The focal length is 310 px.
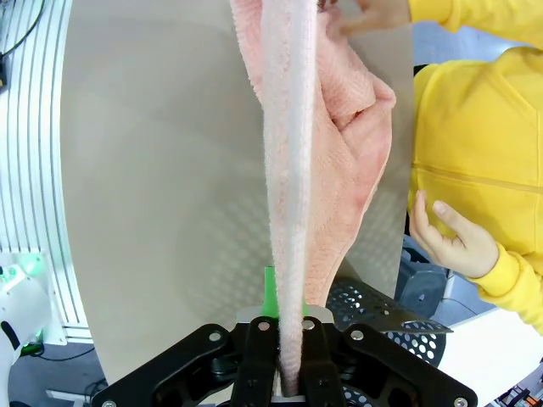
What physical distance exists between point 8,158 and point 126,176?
1.172 feet

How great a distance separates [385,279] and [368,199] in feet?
0.65

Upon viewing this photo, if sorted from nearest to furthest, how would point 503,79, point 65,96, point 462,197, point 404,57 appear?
point 503,79 < point 65,96 < point 462,197 < point 404,57

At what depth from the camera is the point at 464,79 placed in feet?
1.31

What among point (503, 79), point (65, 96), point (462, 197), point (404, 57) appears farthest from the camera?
point (404, 57)

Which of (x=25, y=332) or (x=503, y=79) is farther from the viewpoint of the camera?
(x=25, y=332)

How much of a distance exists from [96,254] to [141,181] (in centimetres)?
14.4

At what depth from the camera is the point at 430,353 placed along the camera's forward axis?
425 millimetres

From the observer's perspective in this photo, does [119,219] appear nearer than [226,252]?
Yes

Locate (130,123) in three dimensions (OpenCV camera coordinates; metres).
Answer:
(-0.209, -0.127, 0.407)

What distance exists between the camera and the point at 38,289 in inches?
20.56

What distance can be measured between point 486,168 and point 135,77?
537 millimetres

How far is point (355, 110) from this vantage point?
411 millimetres

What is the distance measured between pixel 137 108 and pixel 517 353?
148.6 cm

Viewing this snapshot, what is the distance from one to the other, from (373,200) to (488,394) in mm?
1147

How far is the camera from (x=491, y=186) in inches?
14.73

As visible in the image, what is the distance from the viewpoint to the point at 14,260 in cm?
50.6

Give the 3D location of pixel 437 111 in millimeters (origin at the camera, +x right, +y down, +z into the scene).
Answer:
(284, -169, 459)

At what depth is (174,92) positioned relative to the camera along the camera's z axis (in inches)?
16.25

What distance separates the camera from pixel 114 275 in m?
0.45

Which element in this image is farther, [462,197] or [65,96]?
[462,197]

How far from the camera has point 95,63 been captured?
372mm

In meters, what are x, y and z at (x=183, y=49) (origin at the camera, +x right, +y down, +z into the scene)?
(-0.132, -0.237, 0.401)
